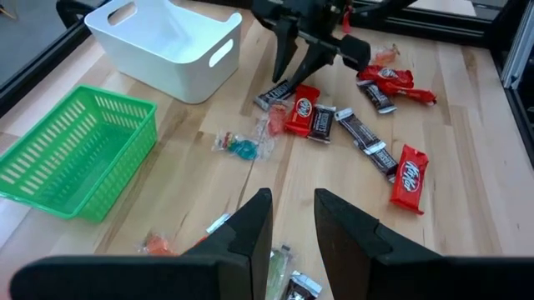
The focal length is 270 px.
(1) In the camera's view, would moving the gripper a little to the right bring it sideways nearer to the red wrapper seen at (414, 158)?
Solution: yes
(2) Is the red wrapper closer to the image's left edge than to its right edge?
Solution: no
